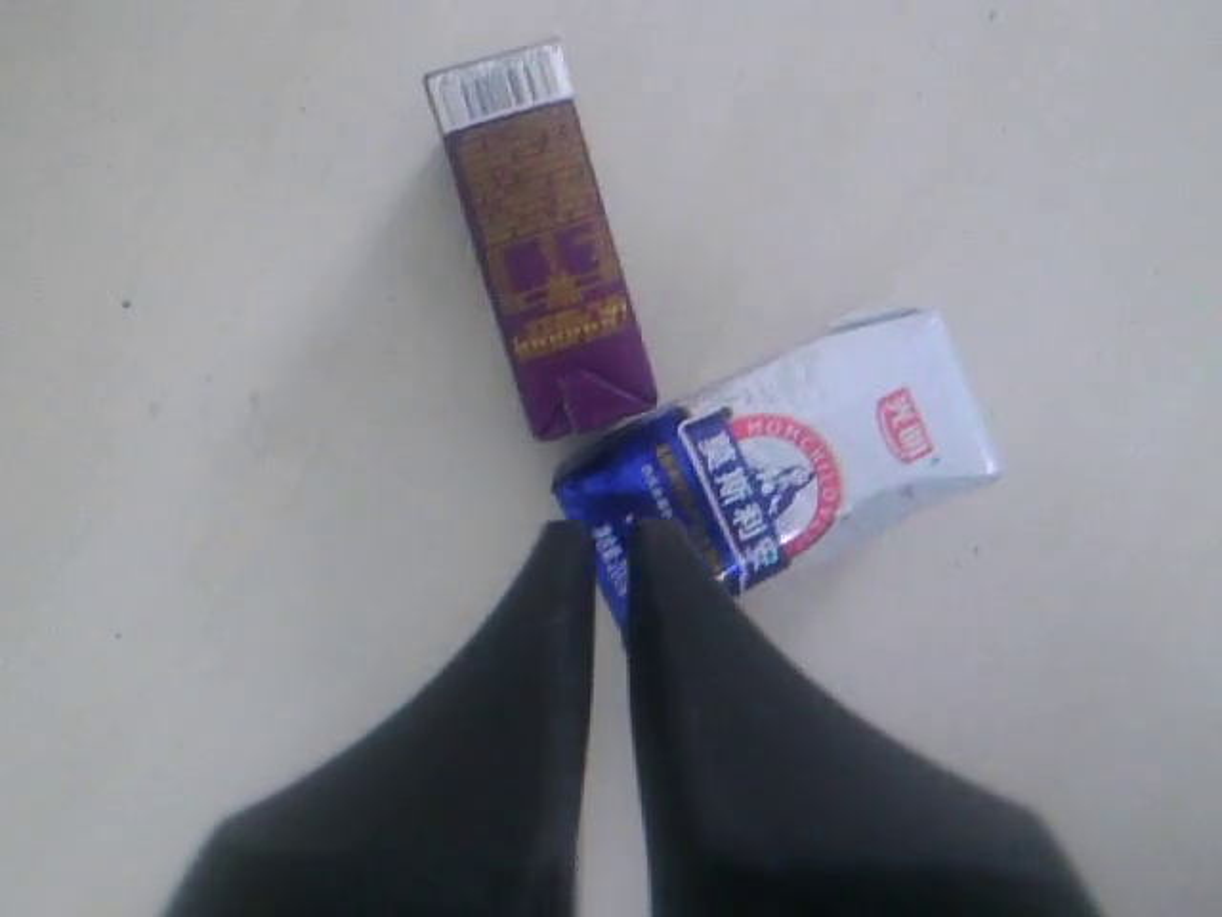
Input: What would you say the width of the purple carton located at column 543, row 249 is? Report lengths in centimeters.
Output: My estimate is 3.0 cm.
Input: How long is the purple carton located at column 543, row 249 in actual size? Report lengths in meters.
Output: 0.086 m, roughly.
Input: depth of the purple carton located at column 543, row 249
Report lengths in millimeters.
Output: Maybe 212 mm.
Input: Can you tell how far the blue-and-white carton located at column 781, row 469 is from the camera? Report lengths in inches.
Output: Somewhere near 8.7 in.
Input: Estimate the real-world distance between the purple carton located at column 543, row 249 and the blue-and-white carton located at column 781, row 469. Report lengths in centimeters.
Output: About 7.5 cm, straight-line.
